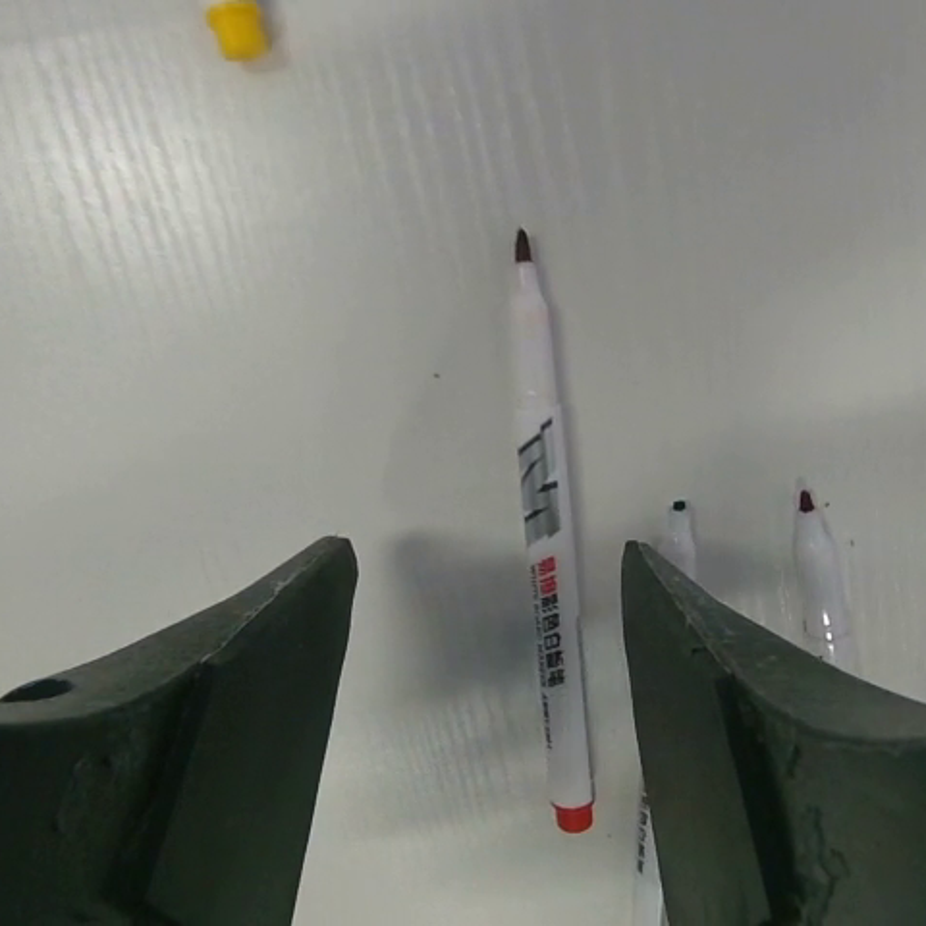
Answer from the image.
To drag the thin white pen at x=539, y=413 away from the yellow cap at x=238, y=47, should I pull it leftward in the picture?
[A] no
[B] yes
Answer:
A
If the gripper sweeps from the far left of the camera view to the far right, does it pass the yellow cap at x=238, y=47 after or before passing its current position?
[A] before
[B] after
Answer:
A
